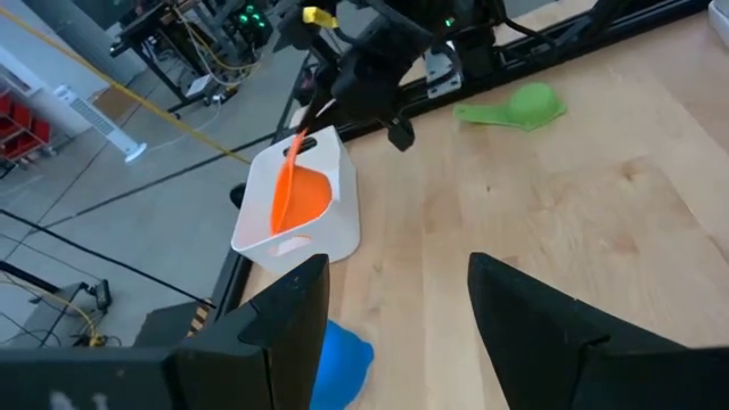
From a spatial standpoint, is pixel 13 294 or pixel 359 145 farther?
pixel 13 294

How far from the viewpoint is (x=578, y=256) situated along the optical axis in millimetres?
319

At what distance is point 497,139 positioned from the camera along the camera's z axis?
18.03 inches

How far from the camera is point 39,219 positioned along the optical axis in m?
3.85

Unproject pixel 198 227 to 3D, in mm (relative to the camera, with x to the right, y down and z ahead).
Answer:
(-1094, 119, 2383)

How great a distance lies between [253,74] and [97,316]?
273.1 cm

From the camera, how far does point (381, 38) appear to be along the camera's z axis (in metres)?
0.34

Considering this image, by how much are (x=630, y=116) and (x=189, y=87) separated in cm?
457.3

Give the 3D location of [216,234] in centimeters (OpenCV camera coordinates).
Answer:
(-91.0, 15.2, 222.3)

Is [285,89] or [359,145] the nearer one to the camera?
[359,145]

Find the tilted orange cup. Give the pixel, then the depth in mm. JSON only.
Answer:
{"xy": [302, 203], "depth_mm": 449}

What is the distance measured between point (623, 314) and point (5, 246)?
5.03 metres

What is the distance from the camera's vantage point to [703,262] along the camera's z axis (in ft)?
0.90

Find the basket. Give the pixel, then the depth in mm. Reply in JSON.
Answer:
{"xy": [336, 234], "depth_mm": 422}

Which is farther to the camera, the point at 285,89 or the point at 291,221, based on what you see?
the point at 285,89

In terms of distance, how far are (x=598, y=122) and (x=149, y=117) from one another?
5478 millimetres

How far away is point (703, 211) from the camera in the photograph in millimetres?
296

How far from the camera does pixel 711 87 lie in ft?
1.20

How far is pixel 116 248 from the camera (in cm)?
275.2
